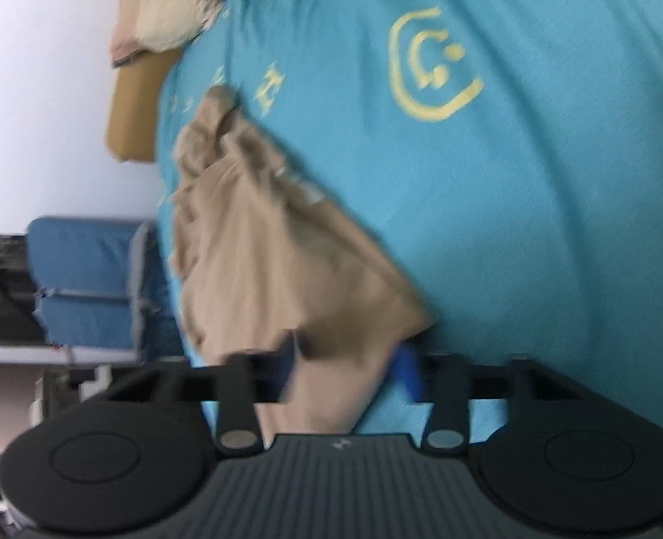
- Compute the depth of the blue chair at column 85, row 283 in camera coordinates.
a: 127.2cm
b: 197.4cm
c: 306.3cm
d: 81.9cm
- a
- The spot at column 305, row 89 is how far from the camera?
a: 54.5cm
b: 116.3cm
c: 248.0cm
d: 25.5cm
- d
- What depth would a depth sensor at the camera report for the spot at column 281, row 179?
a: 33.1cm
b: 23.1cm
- b
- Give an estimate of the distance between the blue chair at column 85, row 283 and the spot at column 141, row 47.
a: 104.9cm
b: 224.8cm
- a
